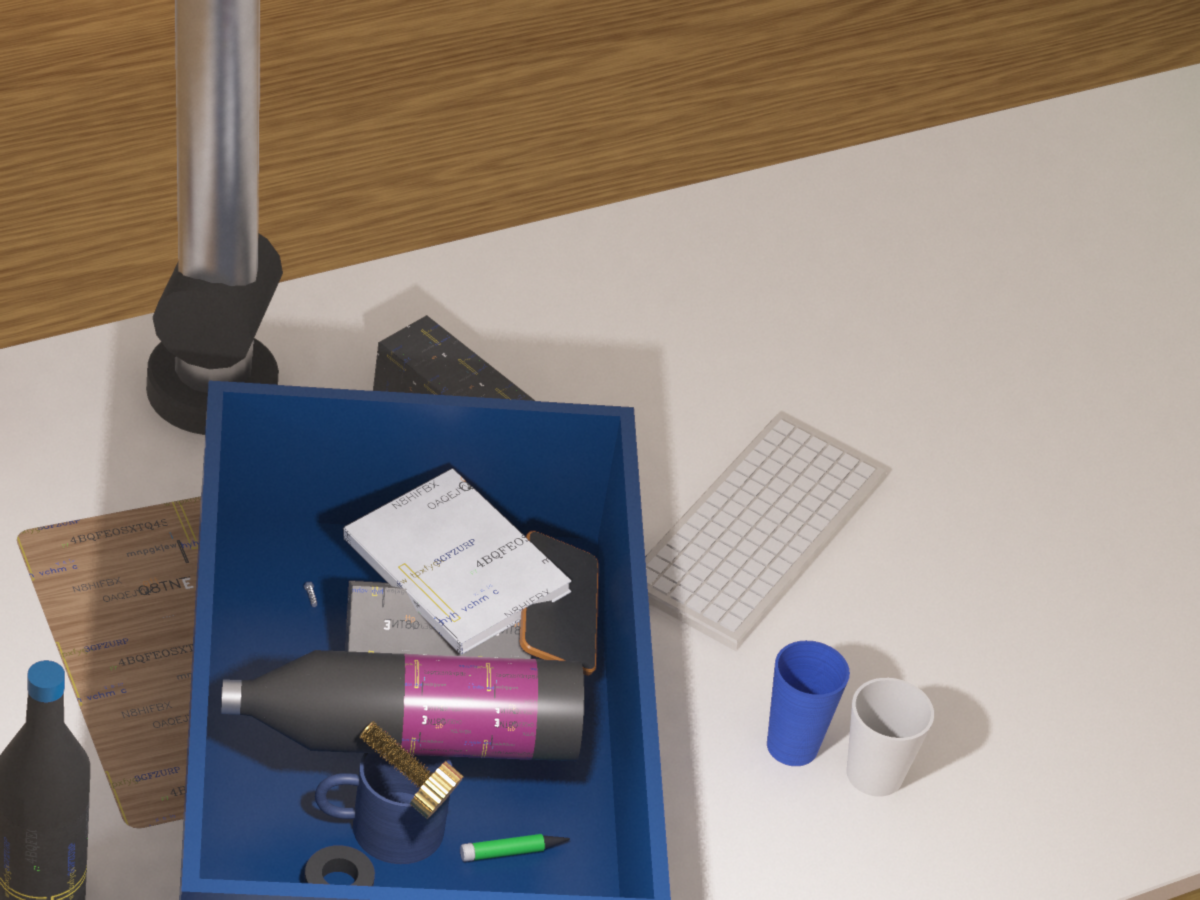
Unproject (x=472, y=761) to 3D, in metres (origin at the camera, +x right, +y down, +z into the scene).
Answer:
(-0.116, 0.283, 3.118)

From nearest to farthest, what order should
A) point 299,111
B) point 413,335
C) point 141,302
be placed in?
point 413,335 → point 141,302 → point 299,111

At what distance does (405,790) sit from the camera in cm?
307.3

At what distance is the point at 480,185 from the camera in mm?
4825

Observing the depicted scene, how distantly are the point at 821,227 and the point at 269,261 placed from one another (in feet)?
2.26

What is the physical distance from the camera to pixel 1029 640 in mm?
3322

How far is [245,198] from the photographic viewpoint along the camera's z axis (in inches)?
126.53

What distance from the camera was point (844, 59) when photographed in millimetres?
5144

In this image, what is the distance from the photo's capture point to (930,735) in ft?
10.55

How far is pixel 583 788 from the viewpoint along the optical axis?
3.11m

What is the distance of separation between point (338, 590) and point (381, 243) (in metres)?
1.52

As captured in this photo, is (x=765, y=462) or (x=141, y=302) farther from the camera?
(x=141, y=302)

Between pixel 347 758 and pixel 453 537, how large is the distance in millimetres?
226

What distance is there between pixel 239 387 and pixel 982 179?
1.02m

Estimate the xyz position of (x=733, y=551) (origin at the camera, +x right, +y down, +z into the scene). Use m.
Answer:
(0.130, 0.099, 3.337)

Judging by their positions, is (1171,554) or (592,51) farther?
(592,51)

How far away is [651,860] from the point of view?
2848 mm
